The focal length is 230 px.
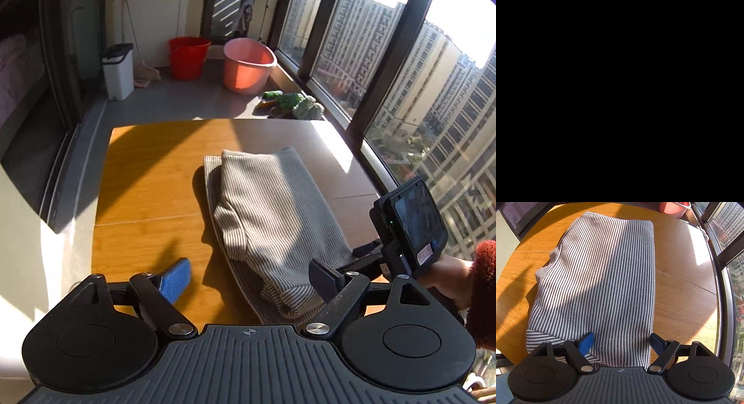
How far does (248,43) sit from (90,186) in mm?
1538

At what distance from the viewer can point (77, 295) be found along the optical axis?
0.228ft

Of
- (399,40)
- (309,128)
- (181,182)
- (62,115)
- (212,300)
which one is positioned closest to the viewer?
(212,300)

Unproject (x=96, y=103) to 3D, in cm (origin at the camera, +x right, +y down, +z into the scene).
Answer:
(-103.6, -68.8, 119.1)

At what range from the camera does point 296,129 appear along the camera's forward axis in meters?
0.539

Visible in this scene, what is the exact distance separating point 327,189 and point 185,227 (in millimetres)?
282

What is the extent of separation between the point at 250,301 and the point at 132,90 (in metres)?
1.671

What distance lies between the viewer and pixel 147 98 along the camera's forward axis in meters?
1.341

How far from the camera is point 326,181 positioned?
46.2 cm

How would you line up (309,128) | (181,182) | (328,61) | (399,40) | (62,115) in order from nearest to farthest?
(181,182) → (309,128) → (399,40) → (62,115) → (328,61)

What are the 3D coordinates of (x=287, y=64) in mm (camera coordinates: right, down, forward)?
(293, -1112, 1565)

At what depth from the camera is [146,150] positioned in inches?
16.77

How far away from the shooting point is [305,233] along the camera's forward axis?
36.5 cm

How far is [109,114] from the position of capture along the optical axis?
3.886 feet

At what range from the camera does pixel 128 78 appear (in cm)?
125.0

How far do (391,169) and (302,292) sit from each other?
100.9cm

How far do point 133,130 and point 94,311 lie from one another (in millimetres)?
485

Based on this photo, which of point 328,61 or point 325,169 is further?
point 328,61

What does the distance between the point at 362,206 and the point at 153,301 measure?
0.458 m

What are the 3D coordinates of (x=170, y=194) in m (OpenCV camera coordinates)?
(-0.138, -0.021, 0.387)

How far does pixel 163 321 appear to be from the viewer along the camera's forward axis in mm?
65

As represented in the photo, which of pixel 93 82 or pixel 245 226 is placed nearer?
pixel 245 226
